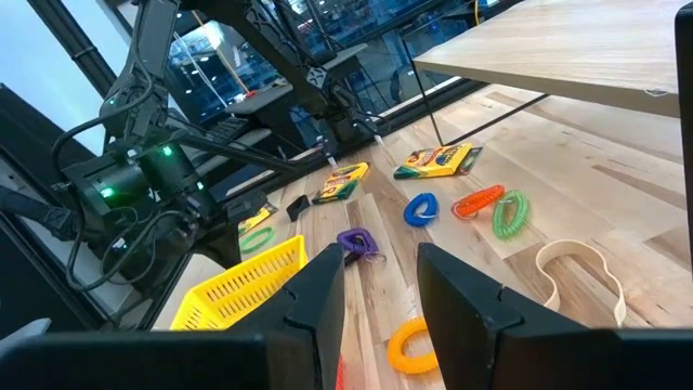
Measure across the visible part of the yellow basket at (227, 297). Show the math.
Physical size: about 15.6 cm
Edges: (170, 328), (307, 258)
Size in pixels = sqrt((307 - 170)^2 + (328 - 258)^2) = 154 px
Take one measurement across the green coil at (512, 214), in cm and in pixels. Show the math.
Physical size: about 3.2 cm
Edges: (493, 214), (527, 214)
Size in pixels = 527 - 493 = 34 px
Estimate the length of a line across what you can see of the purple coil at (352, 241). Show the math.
Physical size: about 4.3 cm
Edges: (337, 241), (374, 241)
Size in pixels = 374 - 337 = 37 px
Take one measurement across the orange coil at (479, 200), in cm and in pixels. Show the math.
Physical size: about 5.9 cm
Edges: (454, 213), (504, 188)
Size in pixels = sqrt((504 - 454)^2 + (213 - 188)^2) = 56 px
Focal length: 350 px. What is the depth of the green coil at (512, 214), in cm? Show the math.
Depth = focal length * physical size / size in pixels = 350 * 3.2 / 34 = 32.9 cm
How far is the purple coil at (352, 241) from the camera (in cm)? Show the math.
Depth = focal length * physical size / size in pixels = 350 * 4.3 / 37 = 40.7 cm
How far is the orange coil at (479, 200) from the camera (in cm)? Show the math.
Depth = focal length * physical size / size in pixels = 350 * 5.9 / 56 = 36.9 cm
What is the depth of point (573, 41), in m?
0.260
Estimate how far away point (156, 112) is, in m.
0.420
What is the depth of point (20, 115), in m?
2.078
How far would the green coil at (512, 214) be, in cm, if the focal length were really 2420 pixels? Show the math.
Depth = focal length * physical size / size in pixels = 2420 * 3.2 / 34 = 227.8 cm
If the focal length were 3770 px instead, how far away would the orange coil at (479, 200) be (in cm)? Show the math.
Depth = focal length * physical size / size in pixels = 3770 * 5.9 / 56 = 397.2 cm
